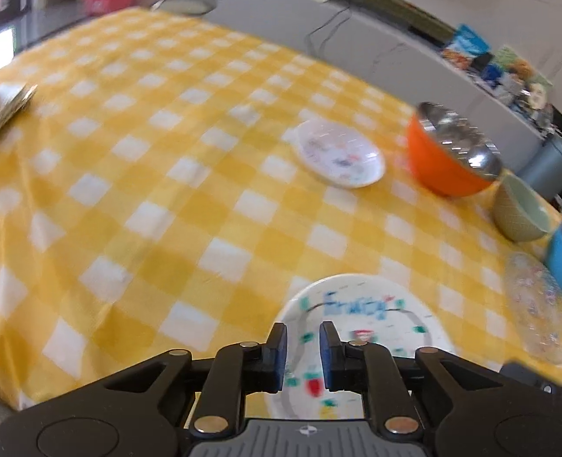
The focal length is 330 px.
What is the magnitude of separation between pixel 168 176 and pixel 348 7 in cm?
166.7

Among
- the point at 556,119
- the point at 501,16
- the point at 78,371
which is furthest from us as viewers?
the point at 556,119

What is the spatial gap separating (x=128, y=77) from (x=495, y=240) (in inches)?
19.05

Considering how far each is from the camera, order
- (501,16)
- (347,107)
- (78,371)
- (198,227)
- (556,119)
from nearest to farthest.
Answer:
(78,371)
(198,227)
(347,107)
(501,16)
(556,119)

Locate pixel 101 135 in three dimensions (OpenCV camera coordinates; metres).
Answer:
(-0.166, -0.087, 0.257)

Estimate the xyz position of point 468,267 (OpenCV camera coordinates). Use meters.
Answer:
(0.191, 0.037, 0.291)

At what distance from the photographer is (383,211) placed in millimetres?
300

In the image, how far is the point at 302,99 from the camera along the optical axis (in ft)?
1.268

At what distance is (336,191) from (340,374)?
0.220 meters

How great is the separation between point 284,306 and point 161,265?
0.085 metres

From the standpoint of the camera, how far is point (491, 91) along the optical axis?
4.522ft

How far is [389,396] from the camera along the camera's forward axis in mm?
66

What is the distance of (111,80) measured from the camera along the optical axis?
0.314 meters

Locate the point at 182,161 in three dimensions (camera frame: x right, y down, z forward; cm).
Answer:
(-8.4, -5.7, 26.4)

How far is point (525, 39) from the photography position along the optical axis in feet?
3.877

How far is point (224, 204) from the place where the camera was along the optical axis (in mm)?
248

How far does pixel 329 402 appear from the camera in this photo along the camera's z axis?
170mm

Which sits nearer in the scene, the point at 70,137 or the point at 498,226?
the point at 70,137

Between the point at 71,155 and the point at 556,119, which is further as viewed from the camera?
the point at 556,119

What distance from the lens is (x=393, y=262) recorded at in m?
0.263

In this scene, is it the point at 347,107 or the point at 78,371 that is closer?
the point at 78,371

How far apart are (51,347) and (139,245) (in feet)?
0.299

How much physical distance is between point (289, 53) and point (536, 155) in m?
1.627
